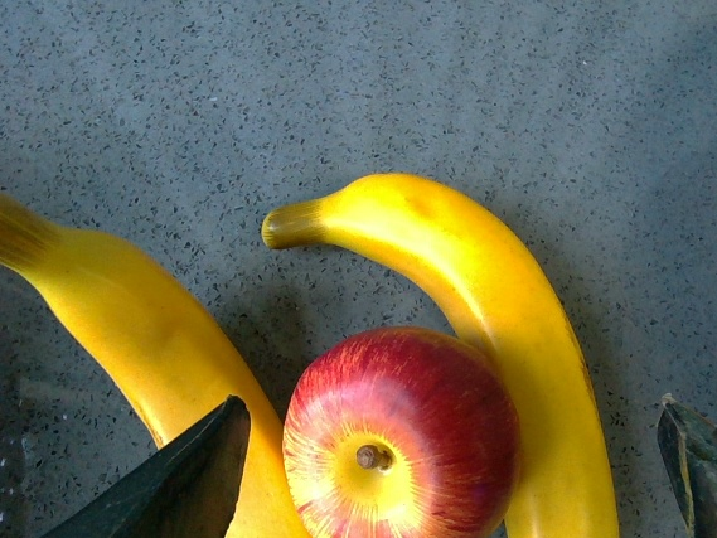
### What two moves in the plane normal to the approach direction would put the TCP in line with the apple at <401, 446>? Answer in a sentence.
Before approaching the apple at <401, 446>, the arm must first move 0.9 centimeters to the left and 2.7 centimeters down.

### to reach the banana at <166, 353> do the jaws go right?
no

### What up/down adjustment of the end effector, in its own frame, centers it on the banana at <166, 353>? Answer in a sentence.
The up/down offset of the banana at <166, 353> from the tool axis, in gripper coordinates, is 2.5 centimeters down.

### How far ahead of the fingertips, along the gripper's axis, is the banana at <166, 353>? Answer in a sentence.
Measured along the approach axis, the fingertips are short of the banana at <166, 353> by 5.7 centimeters.

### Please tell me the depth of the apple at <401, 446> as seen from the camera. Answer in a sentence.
In this image, the depth of the apple at <401, 446> is roughly 13.0 centimeters.

